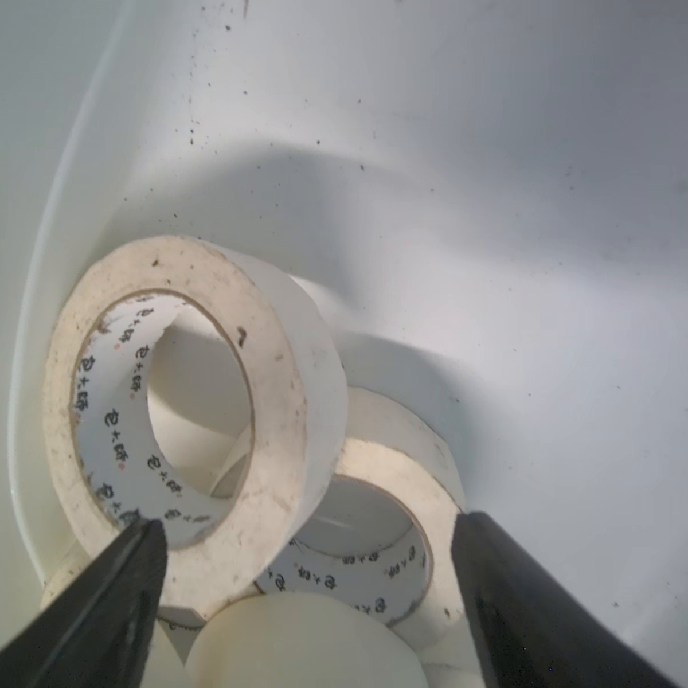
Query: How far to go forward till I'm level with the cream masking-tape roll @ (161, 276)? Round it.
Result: About 6 cm.
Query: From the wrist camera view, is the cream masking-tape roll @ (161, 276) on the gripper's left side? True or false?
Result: true
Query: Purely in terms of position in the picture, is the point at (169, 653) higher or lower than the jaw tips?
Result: Lower.
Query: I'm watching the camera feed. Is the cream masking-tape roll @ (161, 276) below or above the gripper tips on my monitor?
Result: Above.
